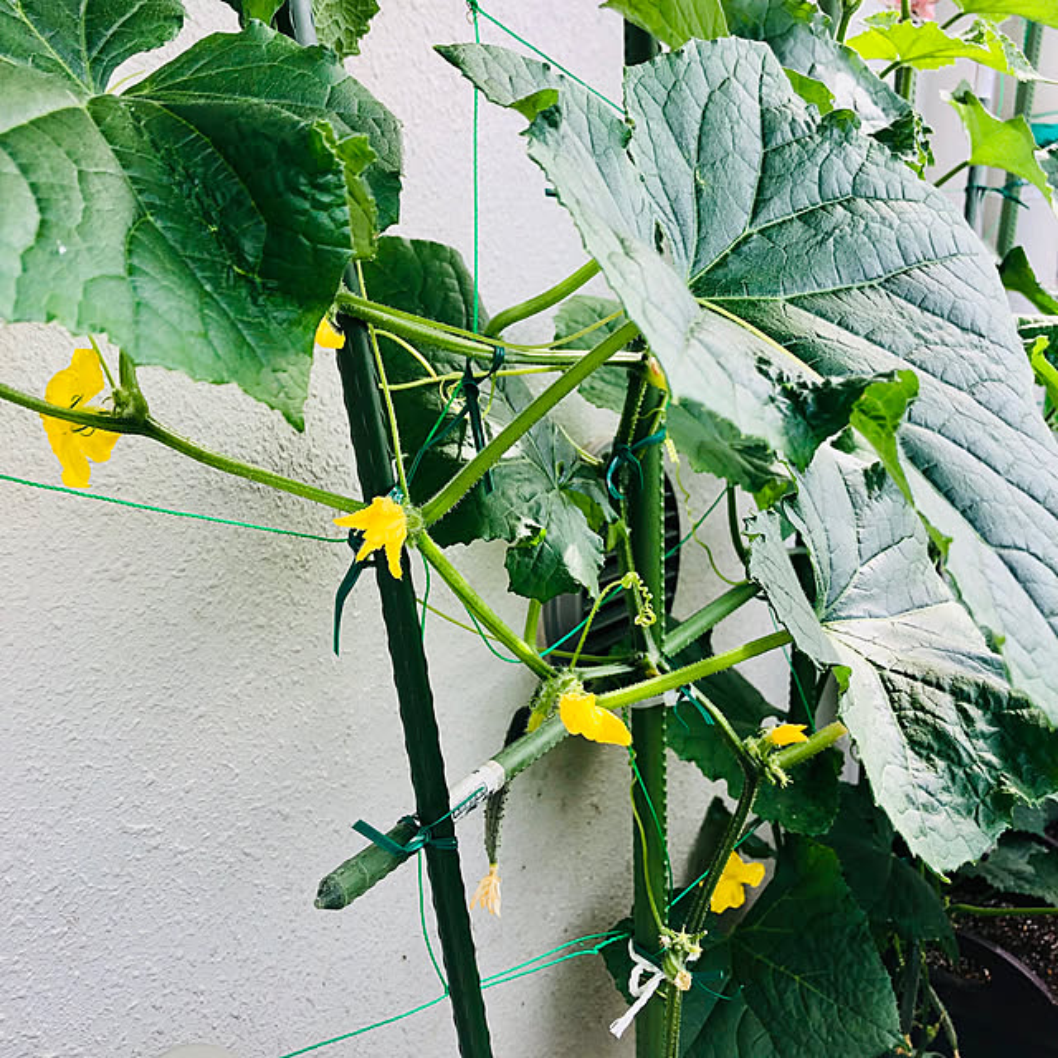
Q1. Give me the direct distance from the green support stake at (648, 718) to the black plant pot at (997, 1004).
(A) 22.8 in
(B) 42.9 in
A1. A

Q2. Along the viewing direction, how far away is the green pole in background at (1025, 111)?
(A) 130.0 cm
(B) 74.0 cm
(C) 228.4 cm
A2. A

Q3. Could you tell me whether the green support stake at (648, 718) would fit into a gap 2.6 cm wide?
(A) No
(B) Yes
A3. B

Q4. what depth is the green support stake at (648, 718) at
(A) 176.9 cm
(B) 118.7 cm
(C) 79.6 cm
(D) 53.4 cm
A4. C

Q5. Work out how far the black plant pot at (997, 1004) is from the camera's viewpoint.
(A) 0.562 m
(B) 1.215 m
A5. B

